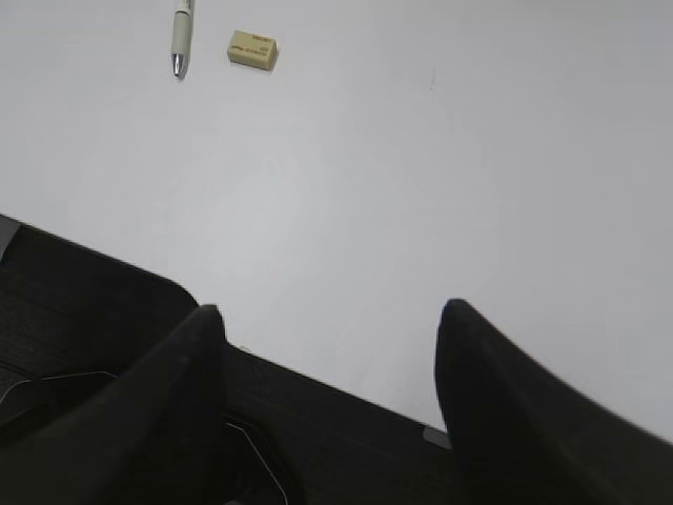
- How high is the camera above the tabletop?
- The lens's height over the tabletop is 0.328 metres.
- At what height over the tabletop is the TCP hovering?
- The tool tip's height over the tabletop is 0.205 metres.
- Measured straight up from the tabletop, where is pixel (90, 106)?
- Relative to the tabletop, the height of pixel (90, 106) is 0.000 metres.
